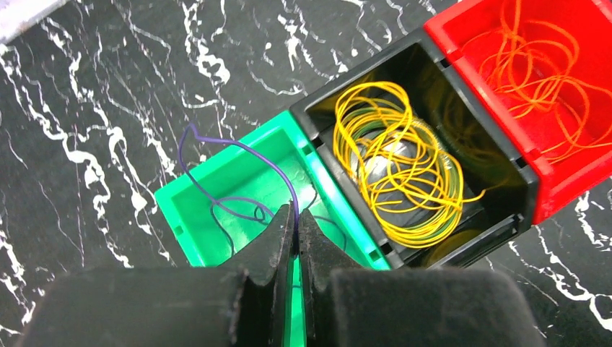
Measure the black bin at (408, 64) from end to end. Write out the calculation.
True span ≈ 18.3 cm
Endpoints: (361, 63), (485, 254)
Span in the image = √((485 - 361)² + (254 - 63)²) = 228 px
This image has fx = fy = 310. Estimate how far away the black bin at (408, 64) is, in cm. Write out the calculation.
Depth = focal length × true span / span in the image = 310 × 18.3 / 228 = 24.9 cm
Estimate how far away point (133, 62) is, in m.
0.340
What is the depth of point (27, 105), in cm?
34.5
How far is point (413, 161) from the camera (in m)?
0.291
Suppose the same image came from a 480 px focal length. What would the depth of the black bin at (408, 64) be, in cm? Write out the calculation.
Depth = focal length × true span / span in the image = 480 × 18.3 / 228 = 38.5 cm
